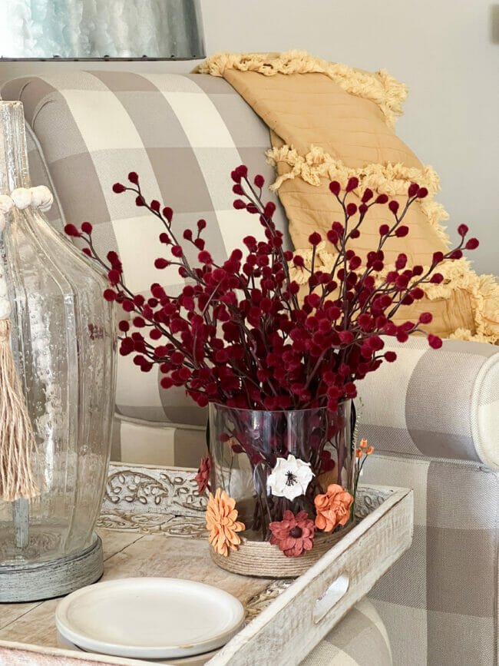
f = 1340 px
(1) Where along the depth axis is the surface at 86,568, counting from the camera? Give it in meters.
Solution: 1.38 metres
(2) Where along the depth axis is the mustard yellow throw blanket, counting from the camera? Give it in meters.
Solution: 2.38 metres
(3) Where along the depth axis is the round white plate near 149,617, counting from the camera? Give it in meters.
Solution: 1.27 metres
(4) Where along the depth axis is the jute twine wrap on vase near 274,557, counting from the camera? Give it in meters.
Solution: 1.39 metres
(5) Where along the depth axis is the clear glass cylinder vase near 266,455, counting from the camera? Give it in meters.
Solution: 1.37 metres
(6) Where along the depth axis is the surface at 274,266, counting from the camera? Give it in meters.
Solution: 1.41 metres
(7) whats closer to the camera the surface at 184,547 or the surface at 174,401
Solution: The surface at 184,547
